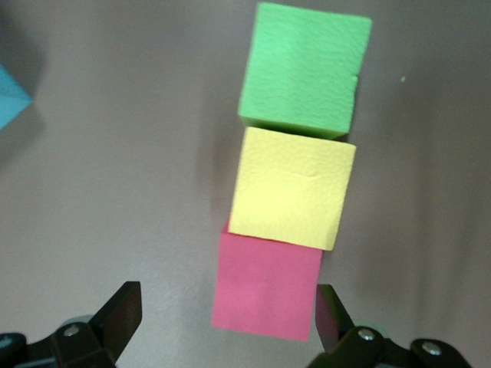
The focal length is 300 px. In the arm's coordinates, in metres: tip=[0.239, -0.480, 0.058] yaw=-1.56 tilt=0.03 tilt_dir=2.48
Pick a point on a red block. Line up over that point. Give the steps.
Red block: pixel (266, 284)
Where the gripper would land: (230, 293)
Offset right in the picture ~ 0.021 m
Offset up in the picture ~ 0.005 m
Picture right, in the arm's axes = (cos(yaw), sin(yaw)) = (cos(-1.56), sin(-1.56)) = (0.011, -1.000)
Picture up, in the arm's axes = (-sin(yaw), cos(yaw)) = (1.000, 0.011)
Move = offset right * picture right + offset up * picture up = 0.021 * (0.011, -1.000) + 0.005 * (1.000, 0.011) = (0.005, -0.021) m
New position = tip + move = (0.239, -0.480) + (0.005, -0.021) = (0.244, -0.501) m
Length of the move = sqrt(0.005**2 + (-0.021)**2) = 0.022 m
Lined up before the move (within 0.02 m)? 0.022 >= 0.02, so no
